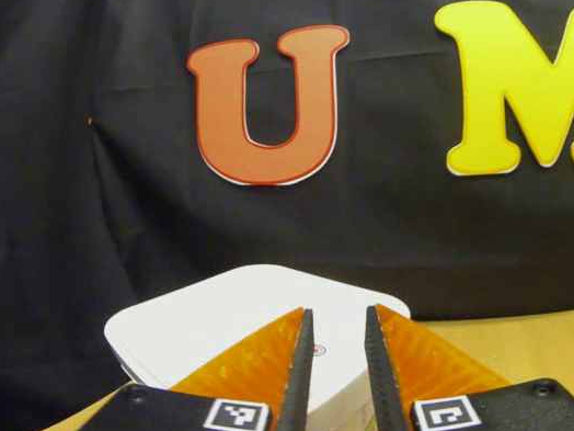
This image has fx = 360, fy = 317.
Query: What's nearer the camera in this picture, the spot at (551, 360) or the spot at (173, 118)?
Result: the spot at (551, 360)
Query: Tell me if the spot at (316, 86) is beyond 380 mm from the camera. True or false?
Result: true
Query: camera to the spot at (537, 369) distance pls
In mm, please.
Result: about 385 mm
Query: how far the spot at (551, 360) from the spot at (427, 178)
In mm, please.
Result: about 398 mm
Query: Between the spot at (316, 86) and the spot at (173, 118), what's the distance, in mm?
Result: about 284 mm
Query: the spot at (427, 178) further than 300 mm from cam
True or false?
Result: true
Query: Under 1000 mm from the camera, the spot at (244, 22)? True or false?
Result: true
